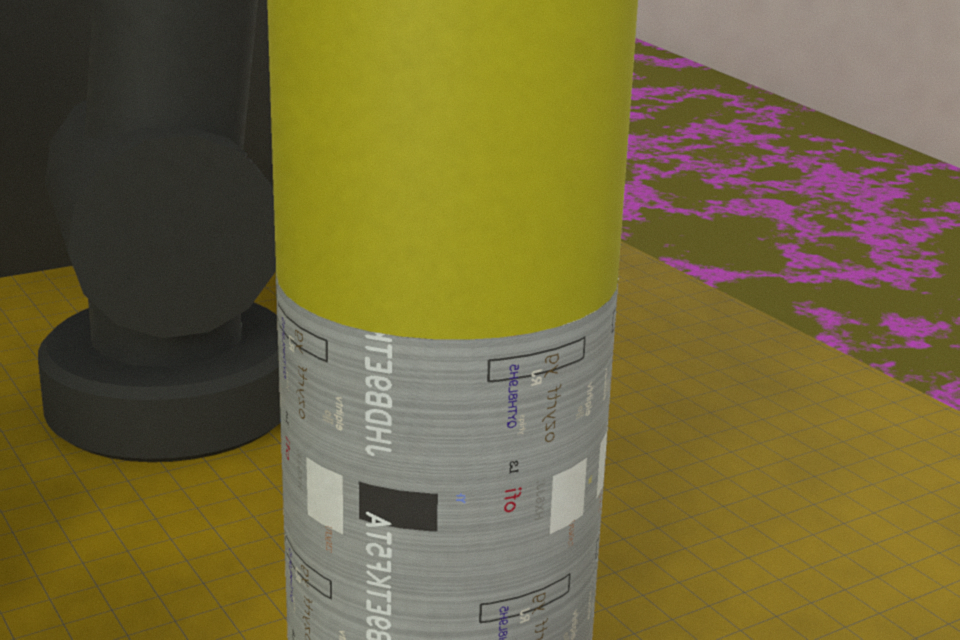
**depth check: the spot at x=443, y=192 beyond the spot at x=469, y=628? Reply YES or NO.**
NO

**So which is further, the spot at x=199, y=403 or the spot at x=578, y=451?**
The spot at x=199, y=403

**Looking at this photo, what's the depth of the spot at x=275, y=442?**
0.591 meters

**Now find how far the spot at x=275, y=442 is from the spot at x=469, y=628.**
0.259 meters

